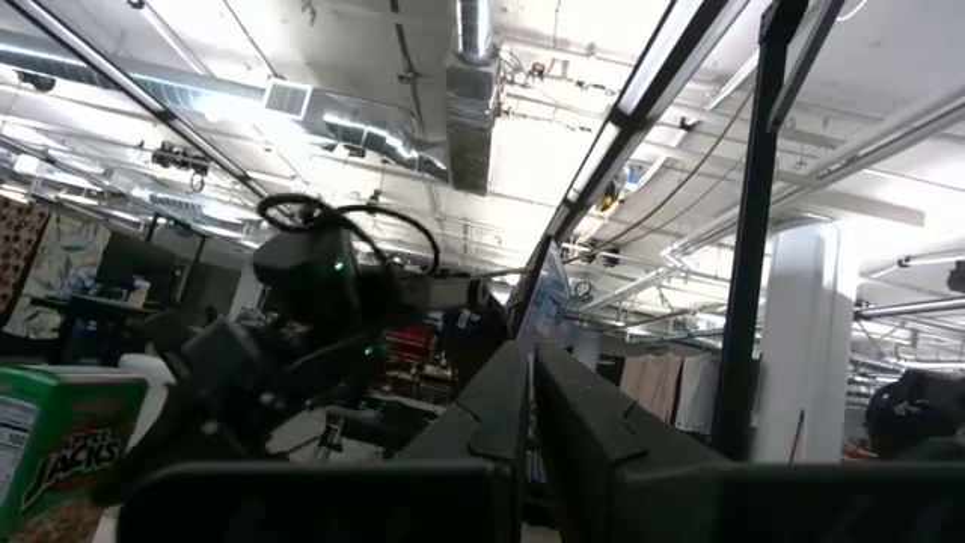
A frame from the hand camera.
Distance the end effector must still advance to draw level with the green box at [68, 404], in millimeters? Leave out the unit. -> 163
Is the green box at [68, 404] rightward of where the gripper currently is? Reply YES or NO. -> NO
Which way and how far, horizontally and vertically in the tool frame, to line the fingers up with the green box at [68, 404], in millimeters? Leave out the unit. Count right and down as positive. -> [-276, 126]
